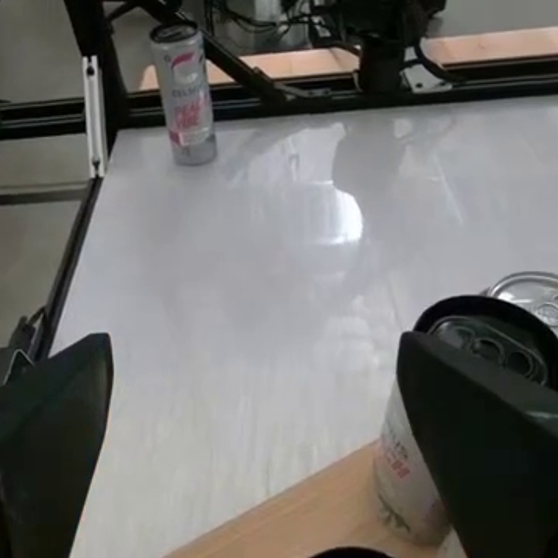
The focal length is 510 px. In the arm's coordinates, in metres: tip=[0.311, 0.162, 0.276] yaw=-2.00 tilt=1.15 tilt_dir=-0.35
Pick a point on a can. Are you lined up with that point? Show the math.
Can: at (555, 296)
Spot straight below the gripper: below the picture
Gap right in the picture ≈ 0.142 m
Gap up in the picture ≈ 0.106 m
Picture right, in the arm's axes = (cos(yaw), sin(yaw)) = (cos(-2.00), sin(-2.00)) = (-0.416, -0.909)
Picture up, in the arm's axes = (-sin(yaw), cos(yaw)) = (0.909, -0.416)
Move = gap right × picture right + gap up × picture up = 0.142 × (-0.416, -0.909) + 0.106 × (0.909, -0.416) = (0.037, -0.173) m
Target = tip + move = (0.311, 0.162) + (0.037, -0.173) = (0.348, -0.011) m
Length of the move = √(0.037² + (-0.173)²) = 0.177 m
Lined up (within 0.02 m)? 0.177 ≥ 0.02, so no
